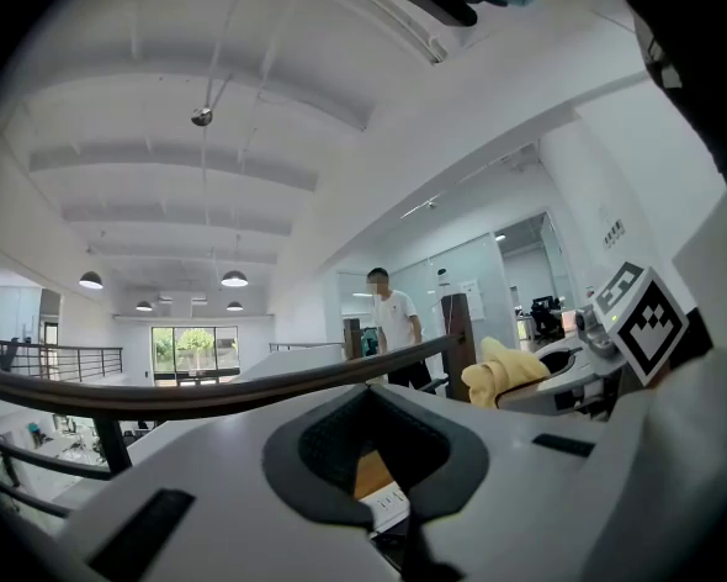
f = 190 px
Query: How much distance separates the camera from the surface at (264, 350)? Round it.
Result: 567 centimetres
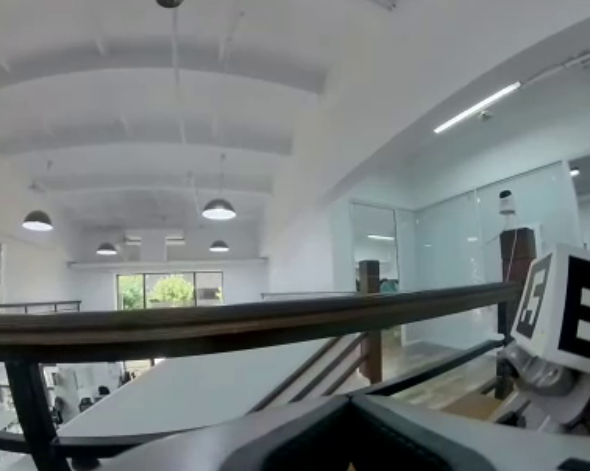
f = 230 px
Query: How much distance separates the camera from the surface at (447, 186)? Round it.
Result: 313 centimetres
